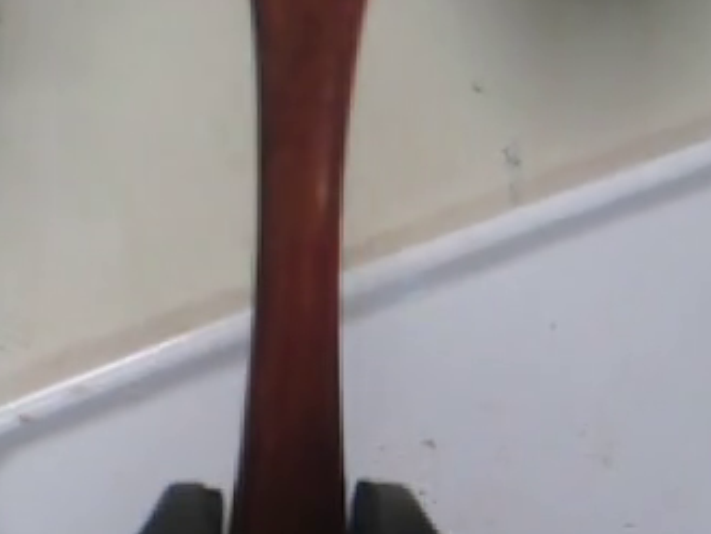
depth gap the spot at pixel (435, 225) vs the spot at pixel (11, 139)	4.5 cm
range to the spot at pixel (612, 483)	32.7 cm
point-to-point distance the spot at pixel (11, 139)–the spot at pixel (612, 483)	20.3 cm
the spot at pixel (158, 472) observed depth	27.2 cm
